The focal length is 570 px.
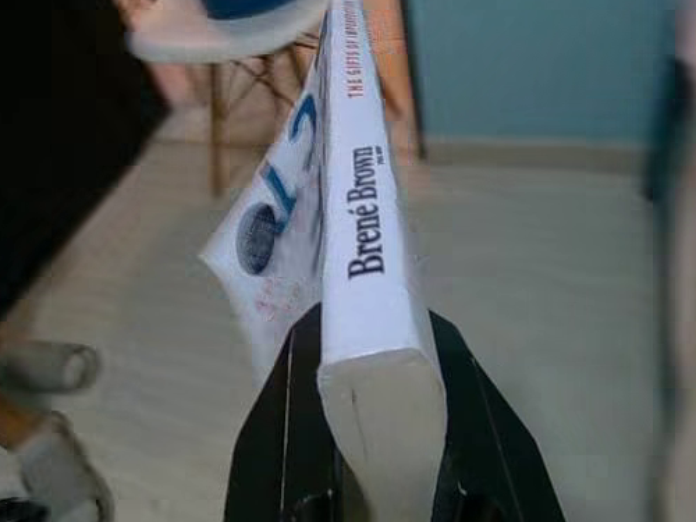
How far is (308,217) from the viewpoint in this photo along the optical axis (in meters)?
0.166

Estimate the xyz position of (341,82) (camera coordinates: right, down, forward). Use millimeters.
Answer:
(-2, -40, 126)

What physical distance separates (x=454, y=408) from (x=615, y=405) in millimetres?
928

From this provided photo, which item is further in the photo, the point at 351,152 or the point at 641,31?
the point at 641,31

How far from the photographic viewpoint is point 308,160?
166 millimetres

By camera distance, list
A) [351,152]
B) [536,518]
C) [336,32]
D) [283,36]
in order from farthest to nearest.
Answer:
1. [283,36]
2. [336,32]
3. [351,152]
4. [536,518]

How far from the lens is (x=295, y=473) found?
6.4 centimetres

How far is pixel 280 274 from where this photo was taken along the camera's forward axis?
16.5cm

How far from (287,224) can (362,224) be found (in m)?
0.090

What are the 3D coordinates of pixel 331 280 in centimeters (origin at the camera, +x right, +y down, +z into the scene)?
(-0.2, 0.2, 7.0)

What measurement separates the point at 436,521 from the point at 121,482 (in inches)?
38.38

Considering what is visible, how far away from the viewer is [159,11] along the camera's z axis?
0.937m

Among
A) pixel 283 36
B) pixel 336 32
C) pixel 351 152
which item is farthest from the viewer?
pixel 283 36

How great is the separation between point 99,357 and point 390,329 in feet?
3.707

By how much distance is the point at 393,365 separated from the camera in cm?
6.1

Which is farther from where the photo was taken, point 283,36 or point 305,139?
point 283,36

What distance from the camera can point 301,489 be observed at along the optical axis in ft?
0.206

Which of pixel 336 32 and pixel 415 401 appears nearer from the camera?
pixel 415 401

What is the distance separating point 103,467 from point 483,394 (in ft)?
3.293

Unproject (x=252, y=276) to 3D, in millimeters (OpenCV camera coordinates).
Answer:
(-28, 4, 163)

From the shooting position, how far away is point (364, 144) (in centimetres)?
9.8

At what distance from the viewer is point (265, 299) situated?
0.164m
